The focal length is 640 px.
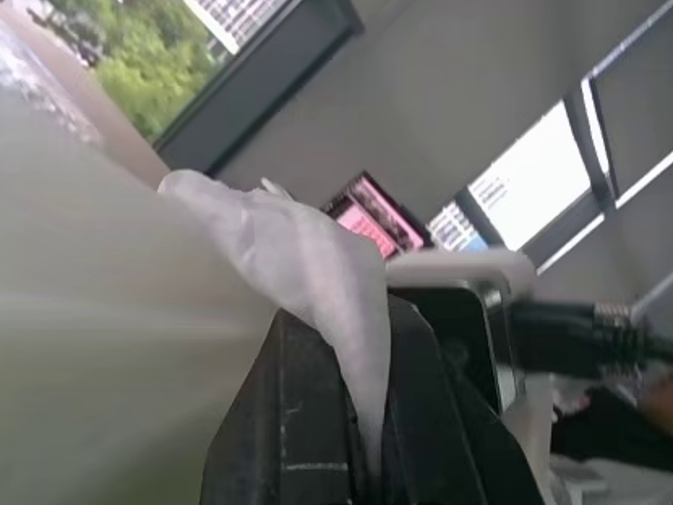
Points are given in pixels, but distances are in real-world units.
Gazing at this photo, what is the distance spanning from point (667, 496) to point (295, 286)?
28.3cm

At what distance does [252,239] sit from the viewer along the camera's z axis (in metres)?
0.09

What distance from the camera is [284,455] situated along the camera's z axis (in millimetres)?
62

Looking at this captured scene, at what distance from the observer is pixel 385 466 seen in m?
0.06

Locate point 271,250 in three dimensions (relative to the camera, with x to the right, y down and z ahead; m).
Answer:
(-0.009, 0.000, 0.086)

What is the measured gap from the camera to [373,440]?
0.07 meters

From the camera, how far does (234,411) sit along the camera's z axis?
71 millimetres

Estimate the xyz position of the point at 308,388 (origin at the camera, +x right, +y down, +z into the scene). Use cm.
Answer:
(-0.3, 1.5, 6.9)

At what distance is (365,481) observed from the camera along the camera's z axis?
0.207ft

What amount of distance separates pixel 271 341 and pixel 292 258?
13mm

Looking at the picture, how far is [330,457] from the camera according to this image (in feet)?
0.20

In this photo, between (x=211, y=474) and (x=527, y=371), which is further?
(x=527, y=371)

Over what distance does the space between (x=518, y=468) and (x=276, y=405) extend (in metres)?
0.03

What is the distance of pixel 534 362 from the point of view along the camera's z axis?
0.536ft

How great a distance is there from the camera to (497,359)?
165 millimetres

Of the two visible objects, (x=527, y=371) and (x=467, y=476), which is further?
(x=527, y=371)

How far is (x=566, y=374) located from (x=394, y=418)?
0.361ft

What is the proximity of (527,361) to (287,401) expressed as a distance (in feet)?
0.36

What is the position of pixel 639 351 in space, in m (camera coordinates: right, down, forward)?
(0.066, 0.022, 0.144)
